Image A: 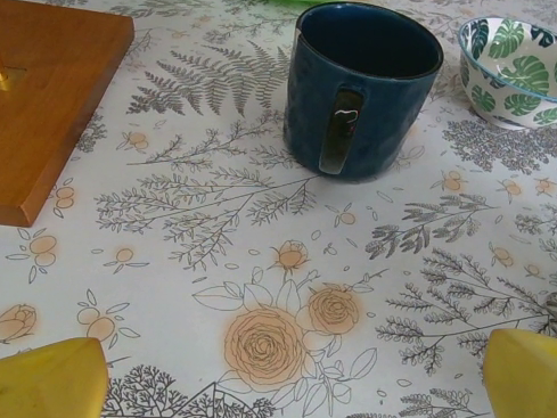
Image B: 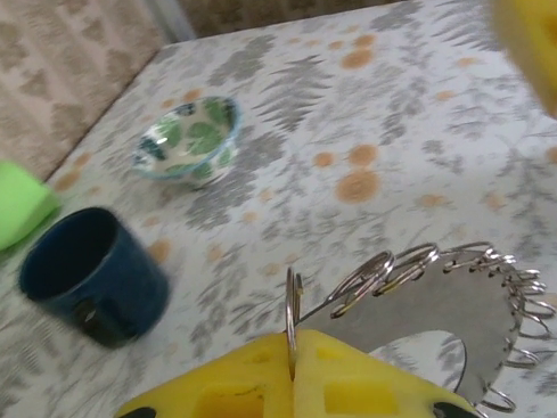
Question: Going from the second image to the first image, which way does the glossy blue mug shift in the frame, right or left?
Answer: right

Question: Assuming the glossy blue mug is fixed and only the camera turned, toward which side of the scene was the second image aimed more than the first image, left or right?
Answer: right

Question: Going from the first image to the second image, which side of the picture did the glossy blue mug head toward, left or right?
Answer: left

